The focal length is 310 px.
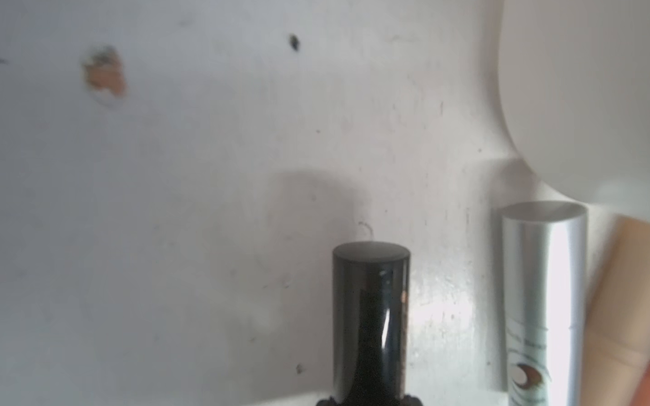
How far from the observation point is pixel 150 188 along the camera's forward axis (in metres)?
0.09

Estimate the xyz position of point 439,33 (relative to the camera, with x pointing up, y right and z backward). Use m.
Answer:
(0.045, 0.034, -0.090)

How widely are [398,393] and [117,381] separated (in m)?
0.09

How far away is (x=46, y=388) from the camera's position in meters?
0.10

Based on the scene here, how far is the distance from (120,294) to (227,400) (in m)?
0.05

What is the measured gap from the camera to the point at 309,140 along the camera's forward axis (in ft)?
0.30

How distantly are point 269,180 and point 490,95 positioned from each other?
72 mm

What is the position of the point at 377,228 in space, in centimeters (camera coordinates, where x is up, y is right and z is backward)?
(-0.8, 1.8, -9.8)

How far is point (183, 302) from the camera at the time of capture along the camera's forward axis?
0.319 feet

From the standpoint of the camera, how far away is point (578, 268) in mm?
84

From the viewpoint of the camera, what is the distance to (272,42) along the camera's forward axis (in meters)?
0.09

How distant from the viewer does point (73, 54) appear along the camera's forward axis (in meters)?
0.09

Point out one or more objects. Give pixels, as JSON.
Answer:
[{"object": "black lipstick", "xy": [369, 318]}]

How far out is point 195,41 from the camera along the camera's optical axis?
88mm
